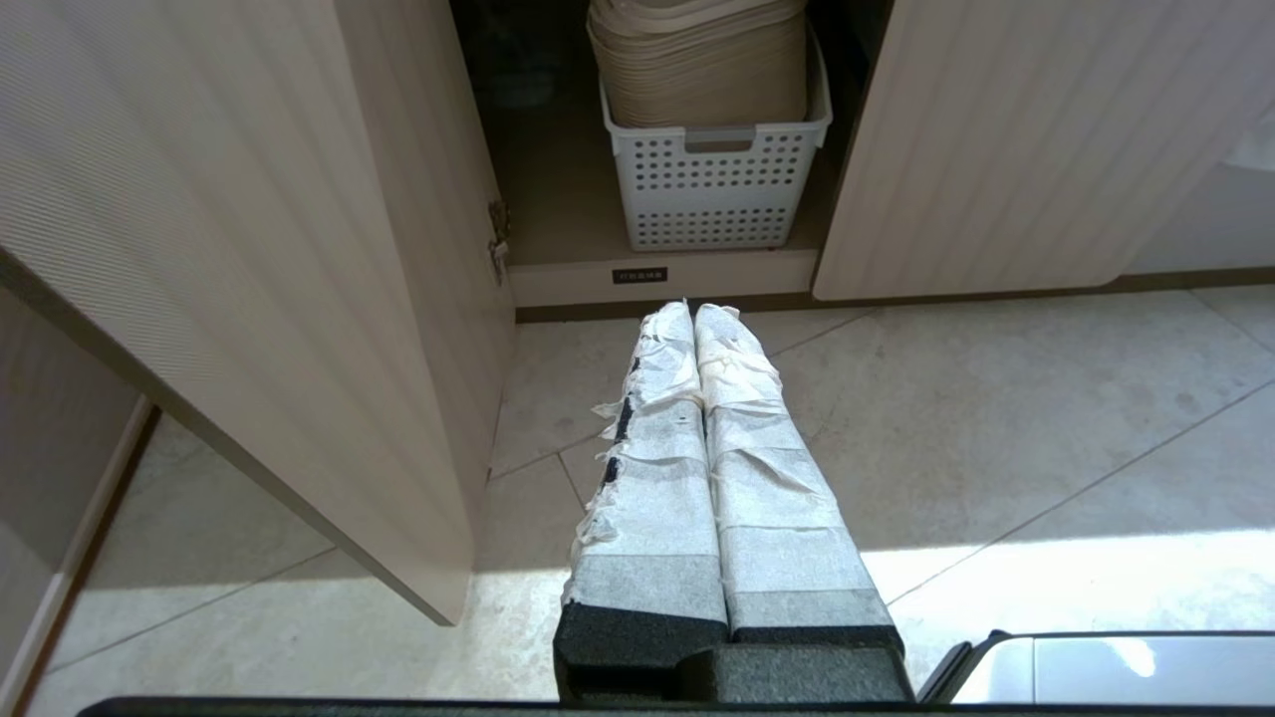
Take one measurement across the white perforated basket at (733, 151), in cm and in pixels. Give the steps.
True span ~ 24.3 cm
Endpoints: (619, 176), (824, 132)
Span in pixels = sqrt((824 - 619)**2 + (176 - 132)**2) = 210 px
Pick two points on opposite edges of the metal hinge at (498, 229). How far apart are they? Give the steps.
True span ~ 10.0 cm
Endpoints: (497, 282), (499, 200)
Span in pixels = sqrt((499 - 497)**2 + (282 - 200)**2) = 82 px
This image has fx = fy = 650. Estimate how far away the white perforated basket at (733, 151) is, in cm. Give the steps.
Depth = focal length * true span / span in pixels = 650 * 24.3 / 210 = 75.2 cm
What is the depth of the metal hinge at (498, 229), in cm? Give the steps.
Depth = focal length * true span / span in pixels = 650 * 10.0 / 82 = 79.3 cm
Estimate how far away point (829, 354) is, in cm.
88.7
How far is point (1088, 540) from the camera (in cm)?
72.1
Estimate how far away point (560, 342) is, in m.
0.911
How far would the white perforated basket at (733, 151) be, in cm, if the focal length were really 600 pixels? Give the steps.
Depth = focal length * true span / span in pixels = 600 * 24.3 / 210 = 69.4 cm
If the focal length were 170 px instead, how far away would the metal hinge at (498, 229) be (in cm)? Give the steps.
Depth = focal length * true span / span in pixels = 170 * 10.0 / 82 = 20.7 cm
